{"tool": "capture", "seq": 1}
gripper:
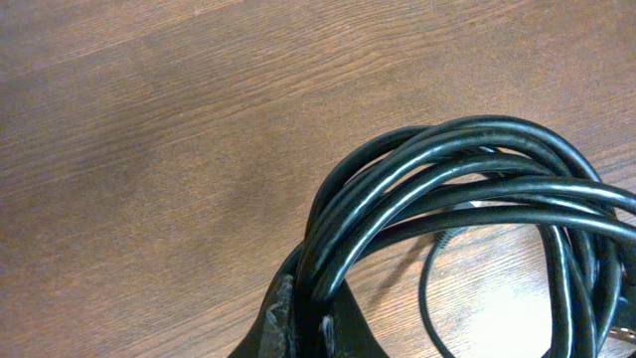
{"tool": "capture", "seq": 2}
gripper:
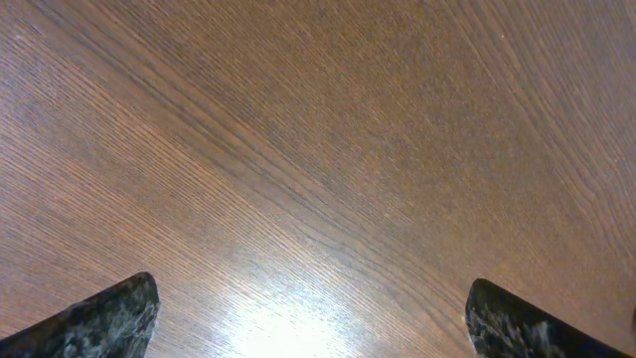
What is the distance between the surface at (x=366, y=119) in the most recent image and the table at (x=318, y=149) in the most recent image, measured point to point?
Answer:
3.7 cm
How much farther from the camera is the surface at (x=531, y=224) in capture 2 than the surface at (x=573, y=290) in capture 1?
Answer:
16.6 cm
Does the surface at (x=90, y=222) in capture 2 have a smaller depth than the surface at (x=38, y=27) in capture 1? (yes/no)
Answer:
Yes
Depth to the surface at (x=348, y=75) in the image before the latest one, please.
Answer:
27.8 cm
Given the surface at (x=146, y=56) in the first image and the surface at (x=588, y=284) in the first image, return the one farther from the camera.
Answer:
The surface at (x=146, y=56) in the first image
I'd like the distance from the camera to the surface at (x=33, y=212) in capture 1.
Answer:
25.9 cm
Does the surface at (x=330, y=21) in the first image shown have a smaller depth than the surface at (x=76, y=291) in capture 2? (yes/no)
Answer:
No
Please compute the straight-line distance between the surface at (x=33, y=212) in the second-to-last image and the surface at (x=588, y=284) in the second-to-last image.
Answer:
35.8 cm
